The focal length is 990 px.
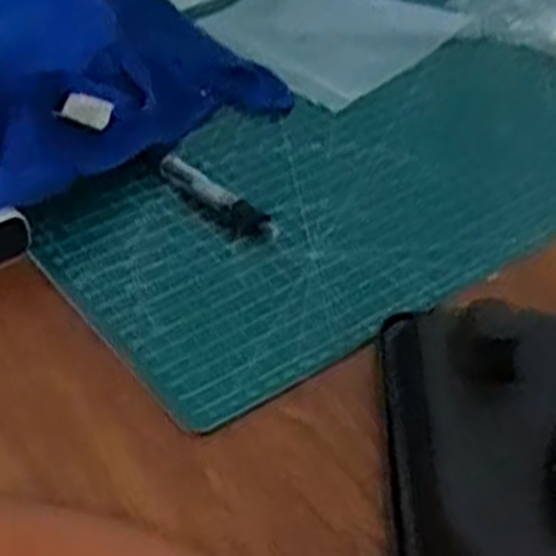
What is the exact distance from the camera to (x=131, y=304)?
0.461 meters

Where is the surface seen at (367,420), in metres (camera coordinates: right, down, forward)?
(0.038, 0.060, 0.419)

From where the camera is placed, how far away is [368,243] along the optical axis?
0.499 metres

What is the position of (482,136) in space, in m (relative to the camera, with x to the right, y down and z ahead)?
(0.114, -0.078, 0.567)

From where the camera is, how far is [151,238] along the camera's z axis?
49.4 centimetres

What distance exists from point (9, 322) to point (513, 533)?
25.0 cm

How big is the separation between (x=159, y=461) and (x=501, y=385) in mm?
137

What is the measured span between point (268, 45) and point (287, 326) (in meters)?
0.265

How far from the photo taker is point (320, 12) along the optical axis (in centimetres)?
66.9

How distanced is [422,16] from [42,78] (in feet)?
0.945

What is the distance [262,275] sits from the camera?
477 millimetres

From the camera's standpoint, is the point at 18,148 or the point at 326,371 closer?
the point at 326,371

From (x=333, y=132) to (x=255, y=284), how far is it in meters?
0.129

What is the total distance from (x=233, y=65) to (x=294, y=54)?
11.1 cm

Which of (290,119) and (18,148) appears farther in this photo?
(290,119)

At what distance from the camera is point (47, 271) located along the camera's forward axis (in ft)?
1.557

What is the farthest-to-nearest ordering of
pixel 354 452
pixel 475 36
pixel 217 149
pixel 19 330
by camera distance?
1. pixel 475 36
2. pixel 217 149
3. pixel 19 330
4. pixel 354 452

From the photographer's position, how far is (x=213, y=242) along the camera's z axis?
1.614 ft

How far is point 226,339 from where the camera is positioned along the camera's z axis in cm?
44.7

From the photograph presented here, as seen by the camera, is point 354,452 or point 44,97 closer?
point 354,452

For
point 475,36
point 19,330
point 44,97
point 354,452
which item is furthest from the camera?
point 475,36

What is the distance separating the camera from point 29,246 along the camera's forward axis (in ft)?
1.556

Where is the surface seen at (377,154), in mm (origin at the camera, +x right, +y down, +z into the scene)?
(54, -67, 548)
